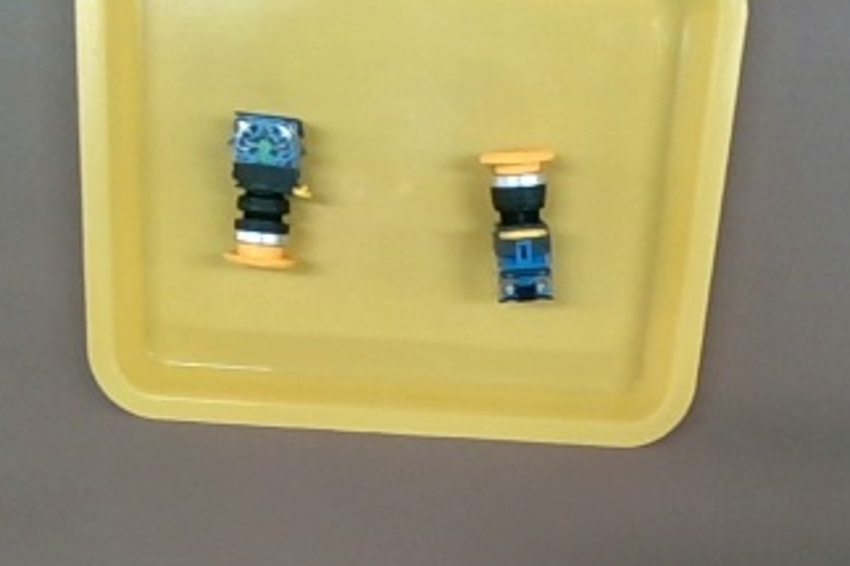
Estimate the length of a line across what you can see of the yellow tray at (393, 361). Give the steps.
Actual span: about 33.5 cm
Edge pixels: (79, 151), (722, 197)
Span in pixels = sqrt((722 - 79)^2 + (197 - 151)^2) = 645 px
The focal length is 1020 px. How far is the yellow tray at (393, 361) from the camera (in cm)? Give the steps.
Distance from the camera = focal length * actual span / span in pixels = 1020 * 33.5 / 645 = 53.0 cm
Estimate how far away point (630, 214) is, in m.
0.562
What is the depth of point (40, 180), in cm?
55.2
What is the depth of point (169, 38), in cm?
53.2
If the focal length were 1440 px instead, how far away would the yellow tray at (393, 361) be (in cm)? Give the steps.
Distance from the camera = focal length * actual span / span in pixels = 1440 * 33.5 / 645 = 74.8 cm
